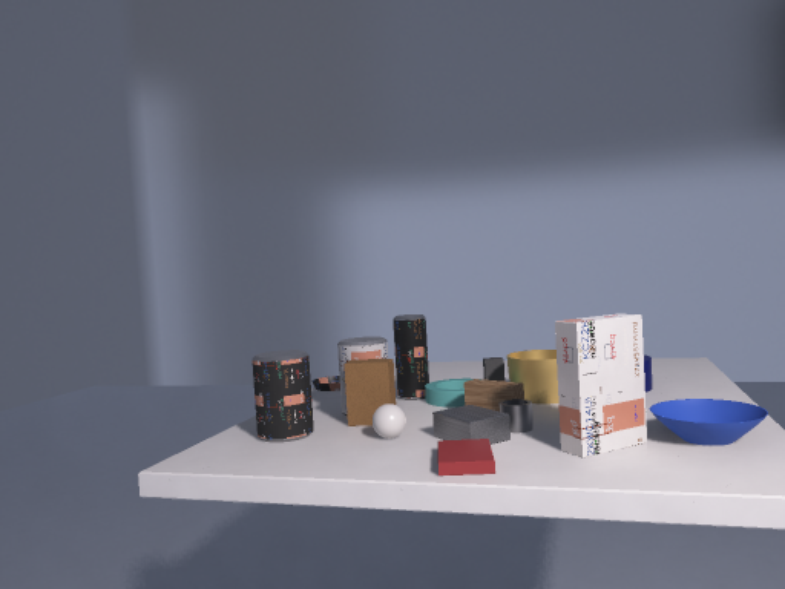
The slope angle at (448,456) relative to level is 1 degree.
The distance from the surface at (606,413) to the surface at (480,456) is 150 mm.
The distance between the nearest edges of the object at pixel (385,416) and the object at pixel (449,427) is 35 mm.
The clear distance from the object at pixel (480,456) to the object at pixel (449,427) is 6 mm.
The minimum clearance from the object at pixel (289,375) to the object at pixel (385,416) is 87 mm.
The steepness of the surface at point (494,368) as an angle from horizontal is 90 degrees.
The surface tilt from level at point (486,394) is 90 degrees.
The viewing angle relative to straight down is 87 degrees.
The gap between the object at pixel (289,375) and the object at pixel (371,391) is 50 mm.
